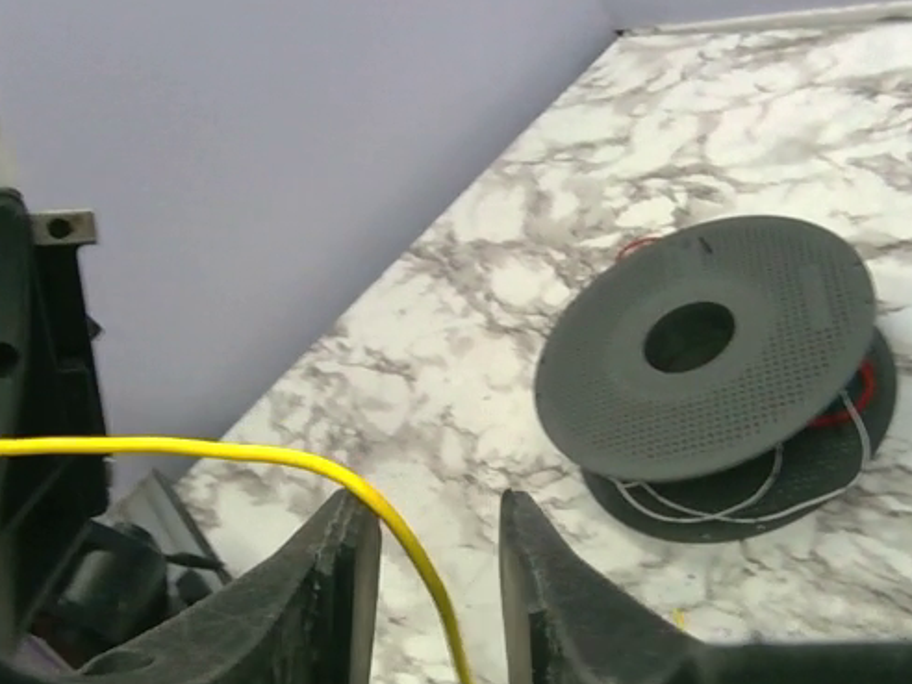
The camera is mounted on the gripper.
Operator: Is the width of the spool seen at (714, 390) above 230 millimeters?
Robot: No
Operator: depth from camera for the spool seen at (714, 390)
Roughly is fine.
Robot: Depth: 43 centimeters.
